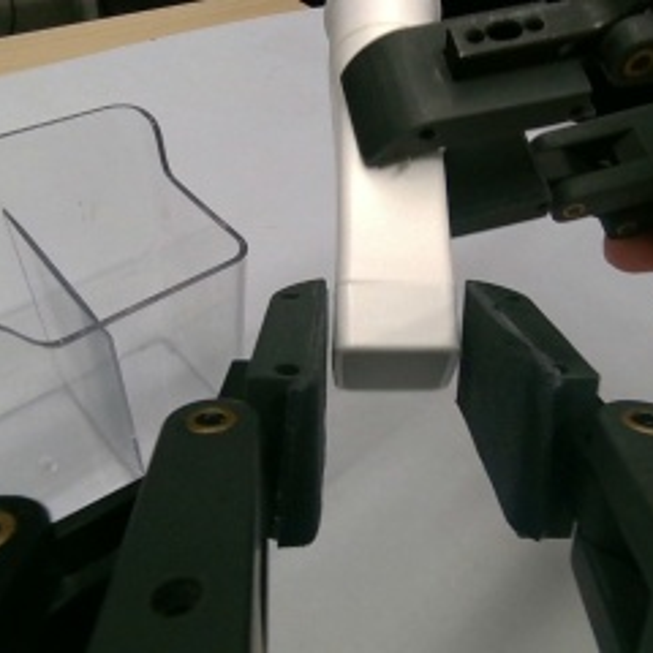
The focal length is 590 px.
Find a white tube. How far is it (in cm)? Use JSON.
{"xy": [395, 316], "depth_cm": 9.3}
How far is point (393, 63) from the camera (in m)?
0.104
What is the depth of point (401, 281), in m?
0.096
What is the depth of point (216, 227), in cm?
16.6
